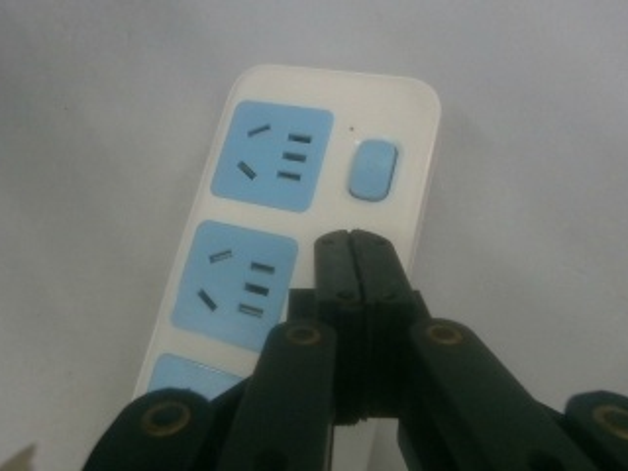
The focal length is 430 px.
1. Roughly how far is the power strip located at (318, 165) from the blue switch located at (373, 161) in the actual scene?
1.7 centimetres
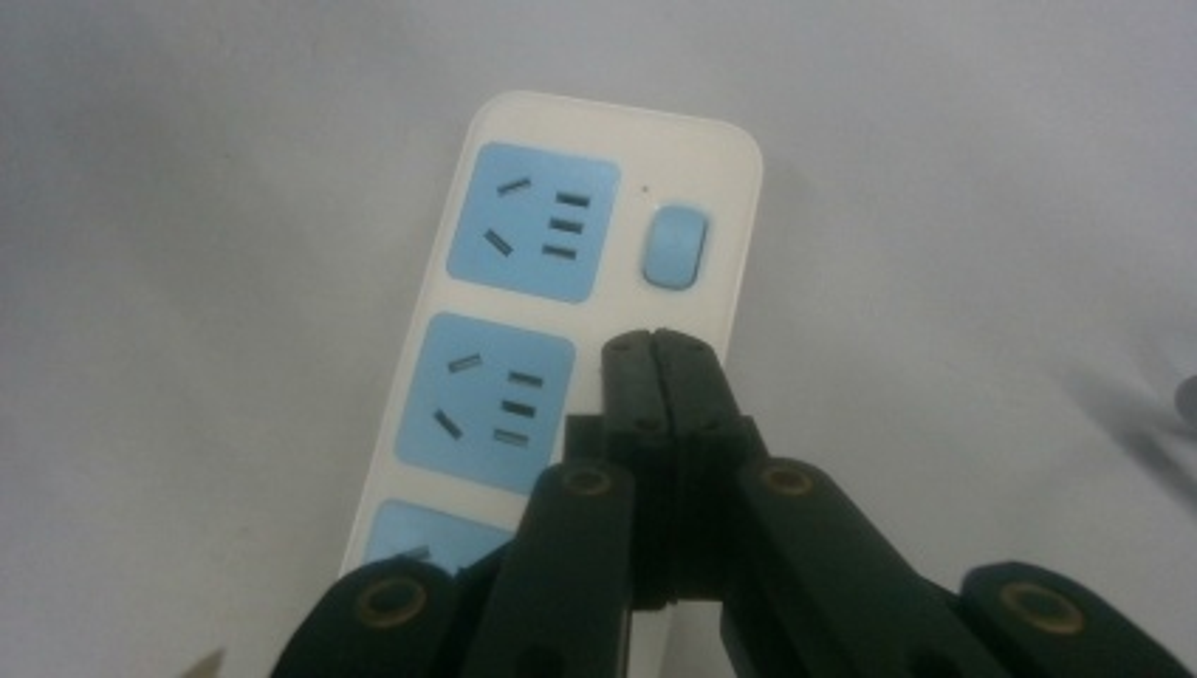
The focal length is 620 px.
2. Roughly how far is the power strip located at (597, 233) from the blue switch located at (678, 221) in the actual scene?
1.8 centimetres
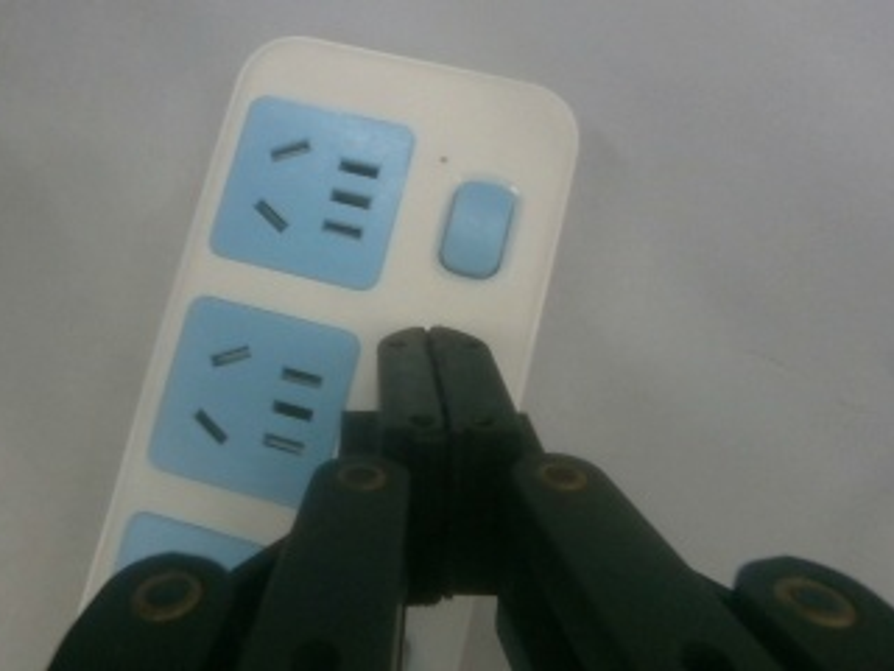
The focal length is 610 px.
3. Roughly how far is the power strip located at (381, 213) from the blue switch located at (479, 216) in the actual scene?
1.8 centimetres
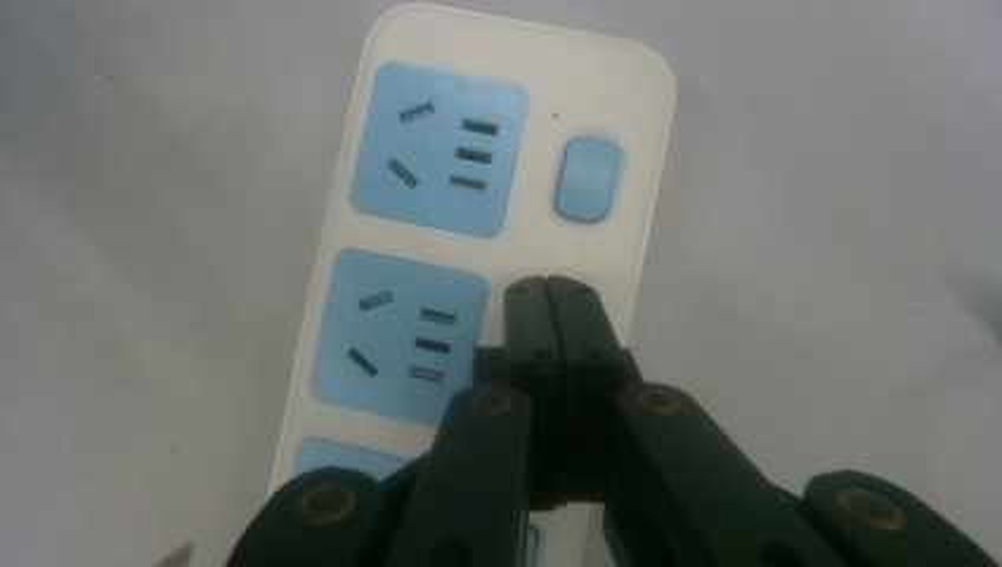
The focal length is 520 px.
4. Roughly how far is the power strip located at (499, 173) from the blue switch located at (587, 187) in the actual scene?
1.9 centimetres
